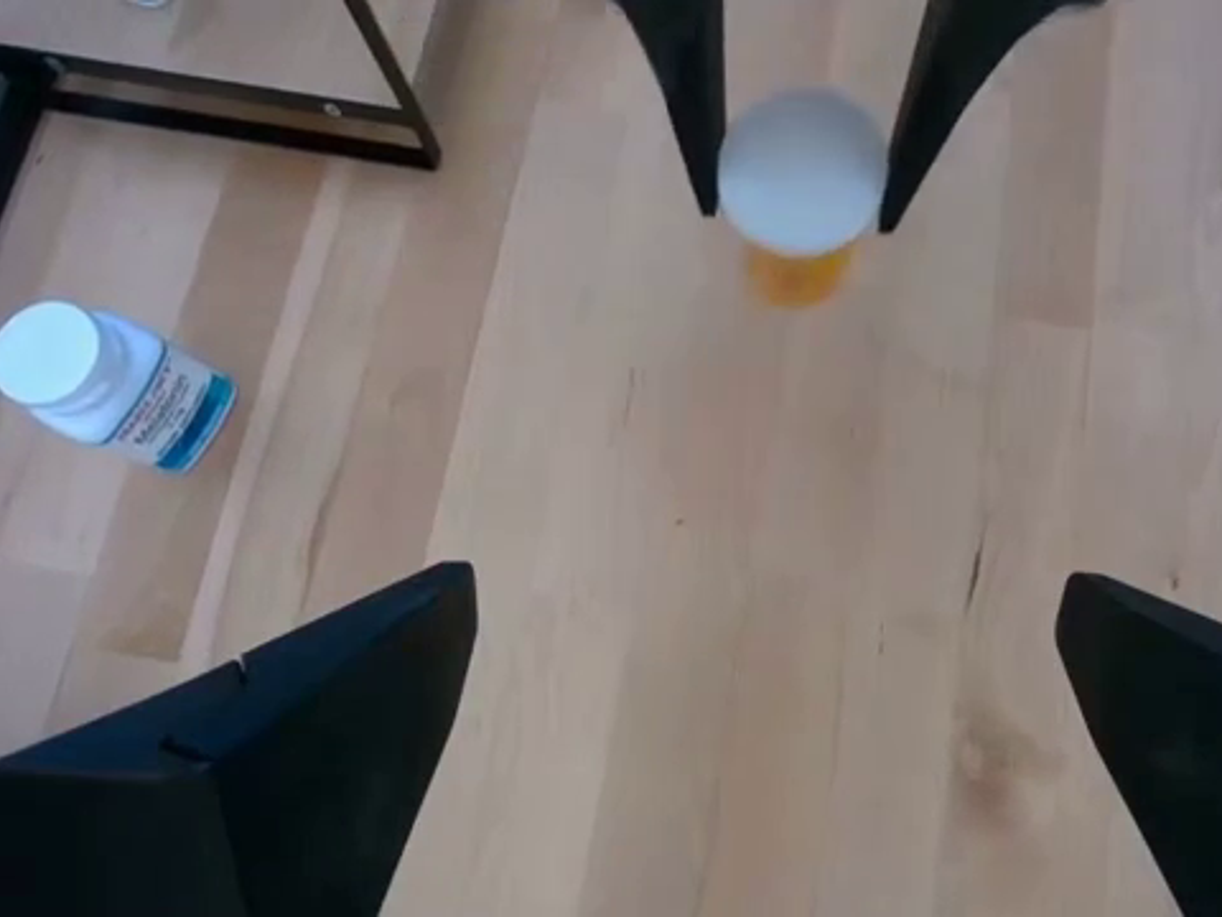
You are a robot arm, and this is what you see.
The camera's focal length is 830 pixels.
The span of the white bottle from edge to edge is 49 millimeters.
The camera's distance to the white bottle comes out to 302 millimeters.
